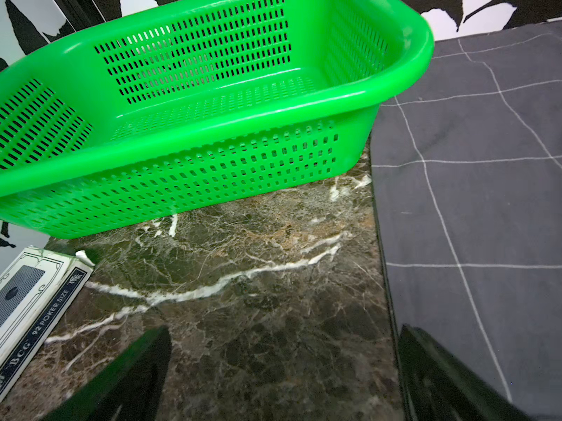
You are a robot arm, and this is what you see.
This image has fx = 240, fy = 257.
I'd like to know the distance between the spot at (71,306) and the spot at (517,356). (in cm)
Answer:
Around 29.6 centimetres.
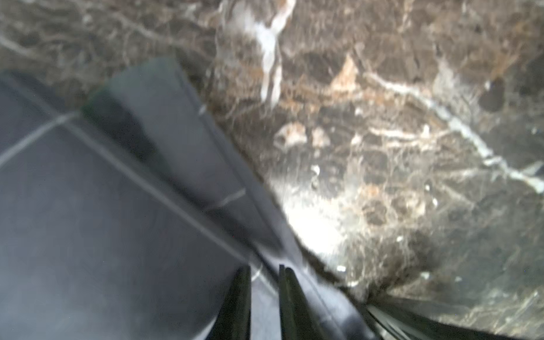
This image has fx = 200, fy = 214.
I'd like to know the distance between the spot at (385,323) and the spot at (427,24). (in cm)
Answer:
Around 15.6 centimetres.
